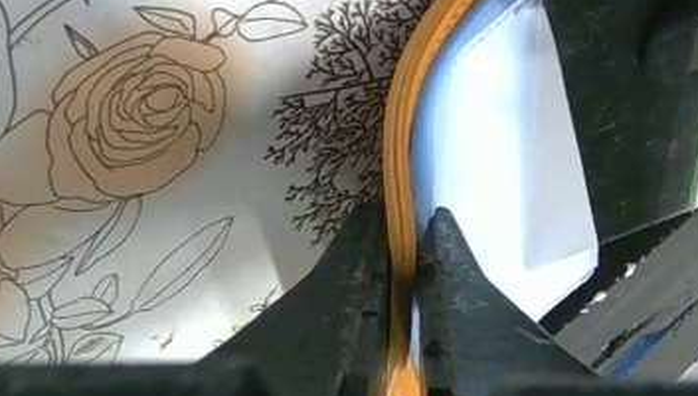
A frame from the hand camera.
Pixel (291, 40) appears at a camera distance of 13 centimeters.
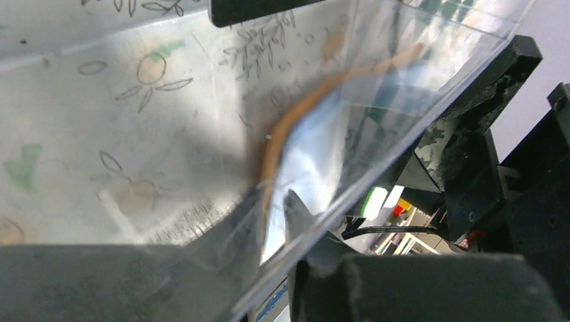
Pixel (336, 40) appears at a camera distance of 15 centimeters.
